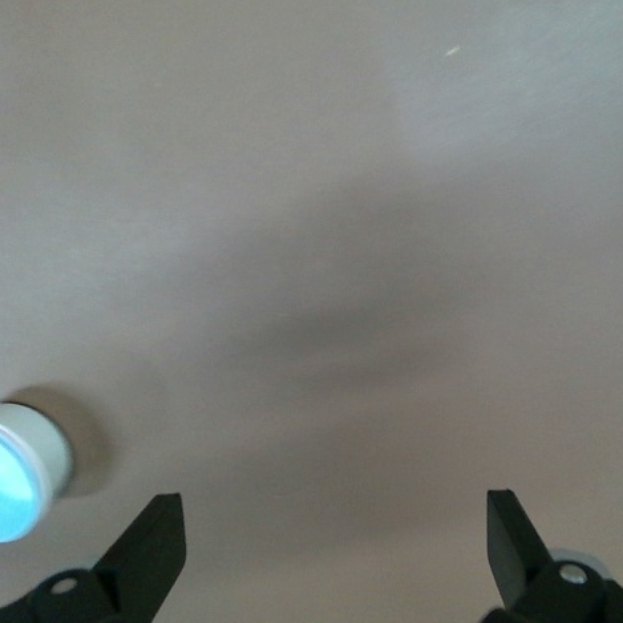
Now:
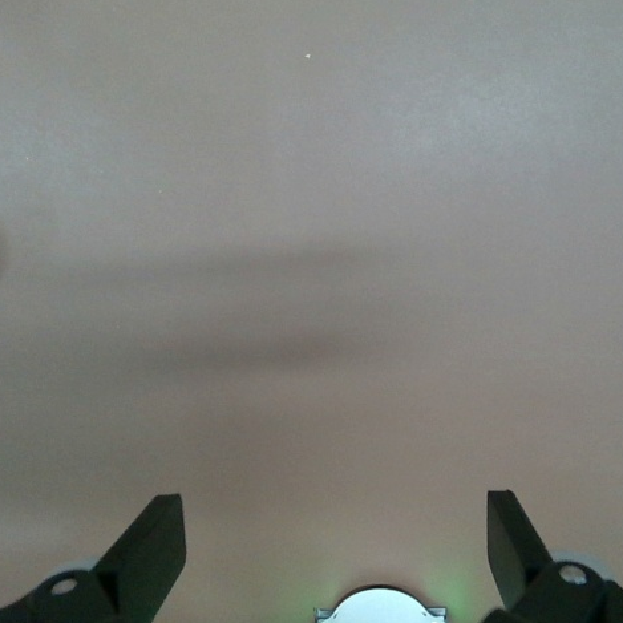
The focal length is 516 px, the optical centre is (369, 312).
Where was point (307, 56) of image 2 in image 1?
[454, 56]
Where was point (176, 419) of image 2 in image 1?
[385, 597]
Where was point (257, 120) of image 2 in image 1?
[399, 179]
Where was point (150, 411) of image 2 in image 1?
[350, 593]
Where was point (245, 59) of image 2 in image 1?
[358, 94]
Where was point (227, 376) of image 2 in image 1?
[442, 536]
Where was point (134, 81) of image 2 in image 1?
[214, 181]
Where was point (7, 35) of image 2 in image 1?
[47, 176]
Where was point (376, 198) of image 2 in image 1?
[618, 242]
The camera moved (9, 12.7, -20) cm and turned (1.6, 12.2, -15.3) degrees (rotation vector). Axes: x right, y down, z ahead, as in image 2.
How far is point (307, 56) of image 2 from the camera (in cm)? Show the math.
Same point in image 1: (454, 56)
Lens distortion: small
Without the rotation = (454, 56) rotated by (-1.6, -12.2, 15.3) degrees = (404, 96)
Parallax in x = 404 - 307 = 97 px
Pixels from centre = 404 - 369 = 35 px
Depth = (focal length · move right - pixels from centre · move ahead) / parallax = (516 · 9 - 35 · (-20)) / 97 = (4644 - (-700)) / 97 = 5344 / 97 = 55.1 cm
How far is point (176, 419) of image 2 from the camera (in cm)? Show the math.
Same point in image 1: (385, 597)
Lens distortion: small
Without the rotation = (385, 597) rotated by (-1.6, -12.2, 15.3) degrees = (192, 604)
Parallax in y = 604 - 419 = 185 px
Pixels from centre = 604 - 312 = 292 px
Depth = (focal length · move down - pixels from centre · move ahead) / parallax = (516 · 12.7 - 292 · (-20)) / 185 = (6553.2 - (-5840)) / 185 = 12393.2 / 185 = 67.0 cm
